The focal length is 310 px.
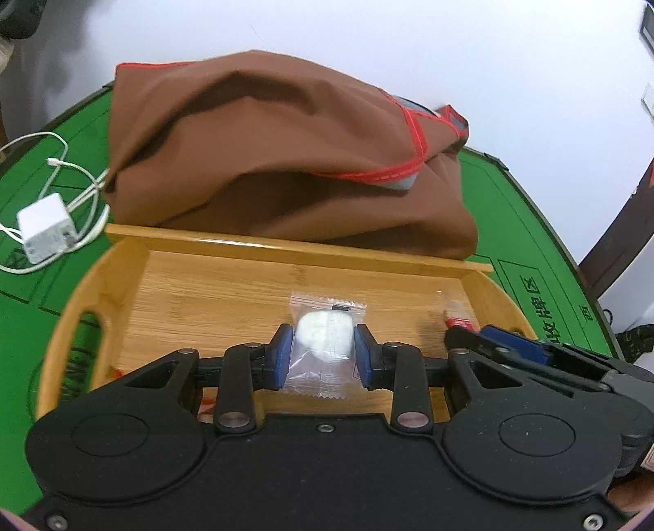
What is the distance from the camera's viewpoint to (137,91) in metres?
0.344

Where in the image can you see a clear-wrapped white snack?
(325,341)

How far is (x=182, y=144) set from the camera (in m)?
0.194

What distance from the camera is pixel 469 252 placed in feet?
0.940

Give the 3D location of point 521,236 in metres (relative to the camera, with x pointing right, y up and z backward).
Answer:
(0.334, 0.036, -0.443)

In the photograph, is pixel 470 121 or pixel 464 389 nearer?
pixel 464 389

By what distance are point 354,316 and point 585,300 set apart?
0.481 m

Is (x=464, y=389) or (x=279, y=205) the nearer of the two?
(x=464, y=389)

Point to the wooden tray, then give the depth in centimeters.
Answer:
(262, 249), 23.8 centimeters

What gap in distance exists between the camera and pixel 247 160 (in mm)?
185

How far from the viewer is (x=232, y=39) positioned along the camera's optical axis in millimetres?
493

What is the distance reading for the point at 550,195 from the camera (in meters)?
0.786

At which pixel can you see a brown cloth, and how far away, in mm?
(286,163), 193 mm

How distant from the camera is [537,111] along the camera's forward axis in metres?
0.594

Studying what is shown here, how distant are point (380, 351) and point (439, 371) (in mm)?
25

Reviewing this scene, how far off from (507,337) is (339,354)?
0.124 metres

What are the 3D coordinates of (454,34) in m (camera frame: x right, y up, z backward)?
(0.280, 0.484, -0.487)

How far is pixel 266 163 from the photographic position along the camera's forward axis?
18.6 cm

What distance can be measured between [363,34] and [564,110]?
595 mm

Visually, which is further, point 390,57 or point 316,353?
point 390,57
